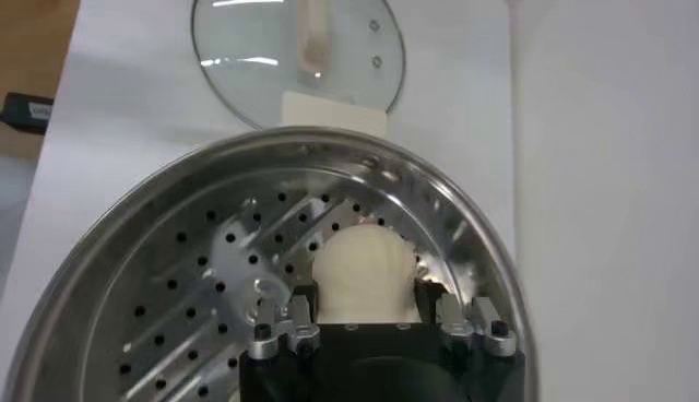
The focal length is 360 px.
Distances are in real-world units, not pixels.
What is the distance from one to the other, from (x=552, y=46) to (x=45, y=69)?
1.261 m

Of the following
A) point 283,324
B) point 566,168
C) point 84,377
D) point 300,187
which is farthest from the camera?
point 566,168

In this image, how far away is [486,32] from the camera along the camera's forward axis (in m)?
0.569

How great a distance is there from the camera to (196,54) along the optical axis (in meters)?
0.435

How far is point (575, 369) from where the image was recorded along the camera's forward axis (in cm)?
42.3

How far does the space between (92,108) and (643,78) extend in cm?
61.4

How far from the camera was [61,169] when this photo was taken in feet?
1.219

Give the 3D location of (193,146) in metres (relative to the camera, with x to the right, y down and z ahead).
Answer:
(-0.184, -0.070, 0.416)

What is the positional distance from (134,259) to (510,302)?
0.259 metres

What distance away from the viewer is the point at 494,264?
259mm

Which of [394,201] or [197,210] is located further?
[394,201]

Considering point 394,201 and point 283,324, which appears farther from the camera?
point 394,201

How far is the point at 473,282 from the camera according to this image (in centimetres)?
27.3

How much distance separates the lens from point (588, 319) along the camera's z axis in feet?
1.376

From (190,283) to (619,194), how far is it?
45.1 cm

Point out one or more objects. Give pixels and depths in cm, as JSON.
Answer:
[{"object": "baozi", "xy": [364, 273], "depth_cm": 22.6}]

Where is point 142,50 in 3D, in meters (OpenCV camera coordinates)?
(-0.246, -0.183, 0.417)

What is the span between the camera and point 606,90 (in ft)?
1.440
